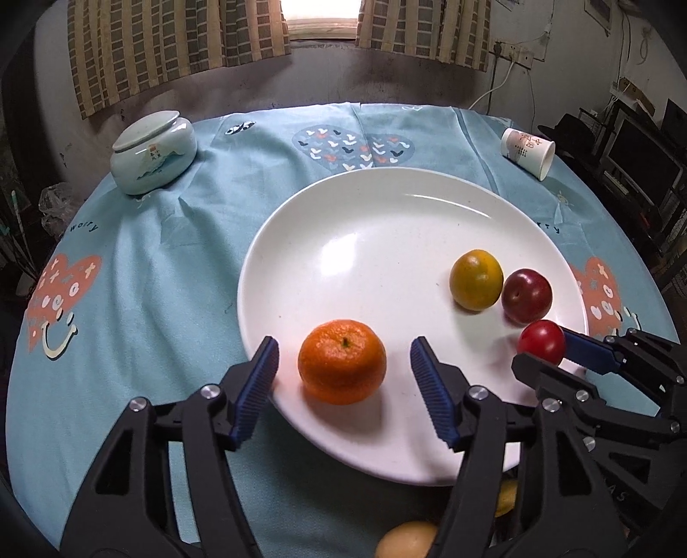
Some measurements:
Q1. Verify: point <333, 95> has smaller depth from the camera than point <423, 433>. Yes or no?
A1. No

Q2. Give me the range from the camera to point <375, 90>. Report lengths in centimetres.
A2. 79.2 cm

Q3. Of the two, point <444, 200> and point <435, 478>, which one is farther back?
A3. Point <444, 200>

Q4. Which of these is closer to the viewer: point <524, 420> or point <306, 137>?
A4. Point <524, 420>

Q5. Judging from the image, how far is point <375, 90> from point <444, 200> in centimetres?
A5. 81.0 cm

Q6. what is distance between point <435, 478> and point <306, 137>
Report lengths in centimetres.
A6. 37.8 cm

